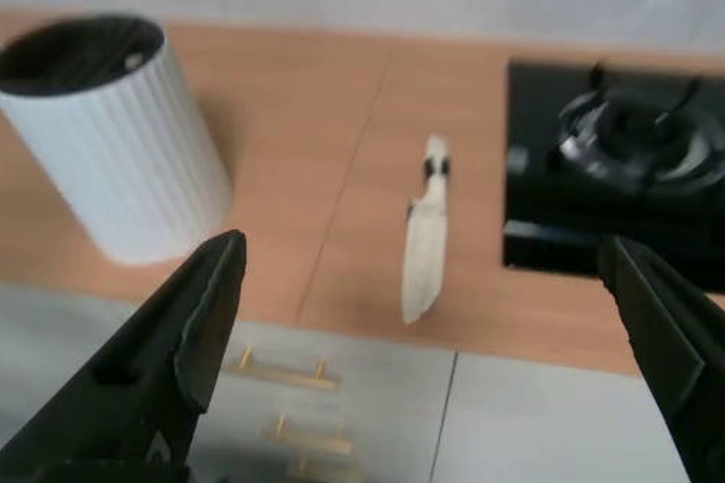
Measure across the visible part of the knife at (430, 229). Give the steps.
Actual size ~ 4.3 cm
Edges: (408, 228), (446, 231)
Size in the image = sqrt((446 - 408)**2 + (231 - 228)**2) = 38 px
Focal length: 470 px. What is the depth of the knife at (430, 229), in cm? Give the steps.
Depth = focal length * actual size / size in the image = 470 * 4.3 / 38 = 53.2 cm
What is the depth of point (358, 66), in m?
0.757
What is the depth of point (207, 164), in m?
0.481
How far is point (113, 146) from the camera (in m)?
0.382
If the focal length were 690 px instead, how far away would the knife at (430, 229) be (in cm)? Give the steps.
Depth = focal length * actual size / size in the image = 690 * 4.3 / 38 = 78.1 cm
